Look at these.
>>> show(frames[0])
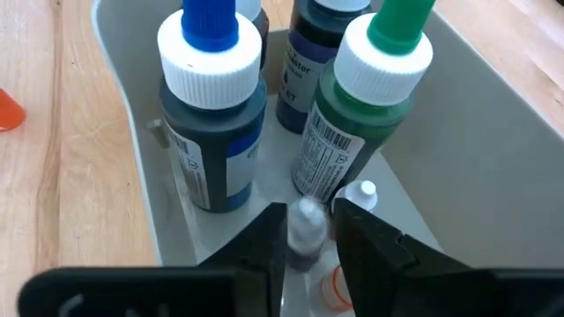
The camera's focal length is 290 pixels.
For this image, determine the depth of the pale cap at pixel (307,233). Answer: 11.2 centimeters
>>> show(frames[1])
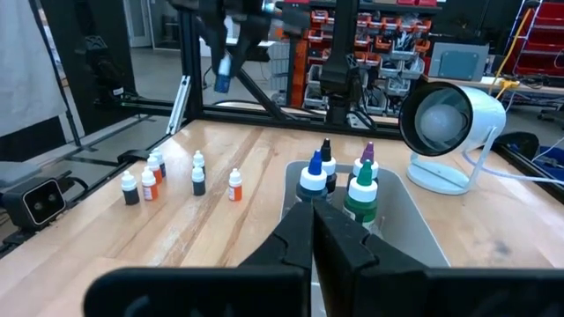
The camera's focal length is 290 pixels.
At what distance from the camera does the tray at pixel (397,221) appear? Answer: 32.8 centimeters
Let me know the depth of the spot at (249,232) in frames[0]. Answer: 7.5 centimeters
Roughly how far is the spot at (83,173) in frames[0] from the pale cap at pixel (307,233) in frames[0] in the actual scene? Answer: 12.7 centimeters
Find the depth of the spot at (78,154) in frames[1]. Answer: 224.2 centimeters
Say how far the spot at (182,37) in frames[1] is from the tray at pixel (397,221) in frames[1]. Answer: 59.1 centimeters
